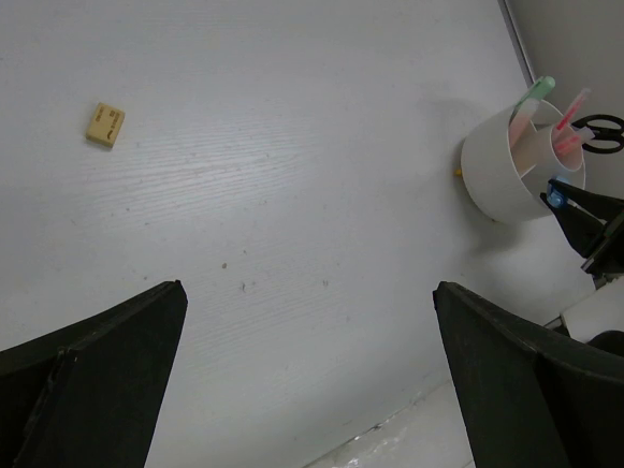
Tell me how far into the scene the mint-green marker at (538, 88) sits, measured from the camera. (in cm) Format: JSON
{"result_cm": 46.8}
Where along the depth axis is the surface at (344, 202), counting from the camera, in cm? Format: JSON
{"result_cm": 47.5}
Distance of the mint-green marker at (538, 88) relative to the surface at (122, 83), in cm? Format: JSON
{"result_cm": 43.8}
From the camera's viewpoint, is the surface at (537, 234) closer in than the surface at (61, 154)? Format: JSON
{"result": false}
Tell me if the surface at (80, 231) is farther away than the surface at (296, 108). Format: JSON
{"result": false}
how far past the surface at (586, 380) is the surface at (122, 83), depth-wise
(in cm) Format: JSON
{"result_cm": 33.2}
